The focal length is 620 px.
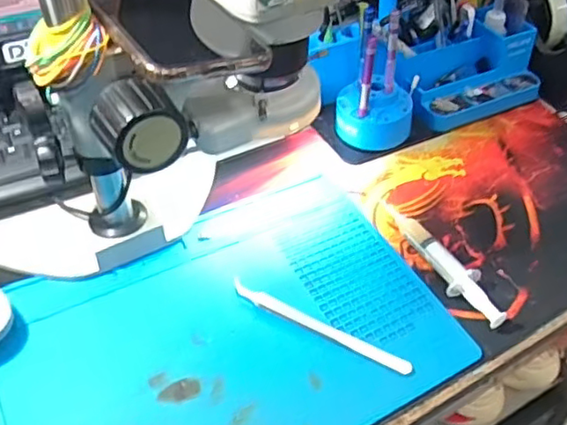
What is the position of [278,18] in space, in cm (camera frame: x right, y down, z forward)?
(-0.3, -13.3, 42.5)

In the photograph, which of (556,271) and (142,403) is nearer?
(142,403)

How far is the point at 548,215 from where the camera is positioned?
0.55 m

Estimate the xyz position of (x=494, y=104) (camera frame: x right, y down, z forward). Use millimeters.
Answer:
(221, -113, 630)

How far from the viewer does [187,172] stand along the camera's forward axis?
58.7 centimetres

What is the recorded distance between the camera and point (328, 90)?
0.65m

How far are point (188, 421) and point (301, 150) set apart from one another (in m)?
0.29

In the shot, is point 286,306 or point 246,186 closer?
point 286,306

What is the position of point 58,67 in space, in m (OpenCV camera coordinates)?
(-0.135, -0.088, 0.388)

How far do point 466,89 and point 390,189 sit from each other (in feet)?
0.51

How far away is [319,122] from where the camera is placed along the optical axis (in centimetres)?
64.1

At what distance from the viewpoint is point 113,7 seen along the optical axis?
0.53 m

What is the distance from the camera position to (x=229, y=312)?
480 mm

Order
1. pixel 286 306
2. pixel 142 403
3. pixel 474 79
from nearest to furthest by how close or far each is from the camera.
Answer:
pixel 142 403 → pixel 286 306 → pixel 474 79

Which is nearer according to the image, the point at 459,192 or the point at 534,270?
the point at 534,270

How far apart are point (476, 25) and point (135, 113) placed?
0.42 meters

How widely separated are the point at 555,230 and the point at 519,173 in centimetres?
7.7

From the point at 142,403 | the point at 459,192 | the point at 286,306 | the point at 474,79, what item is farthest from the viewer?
the point at 474,79

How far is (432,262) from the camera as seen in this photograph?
504mm

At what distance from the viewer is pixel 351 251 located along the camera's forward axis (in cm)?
52.4

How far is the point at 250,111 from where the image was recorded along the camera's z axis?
1.546 ft

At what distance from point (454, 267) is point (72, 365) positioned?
292 millimetres

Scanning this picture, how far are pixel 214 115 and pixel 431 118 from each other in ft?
0.81
